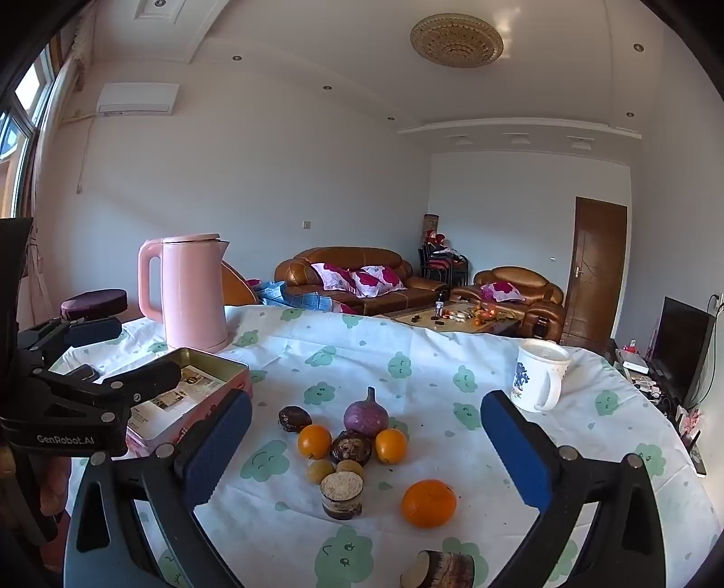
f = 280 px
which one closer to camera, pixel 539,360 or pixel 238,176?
pixel 539,360

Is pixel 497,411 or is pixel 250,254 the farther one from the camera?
pixel 250,254

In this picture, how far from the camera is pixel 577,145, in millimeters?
roughly 2486 mm

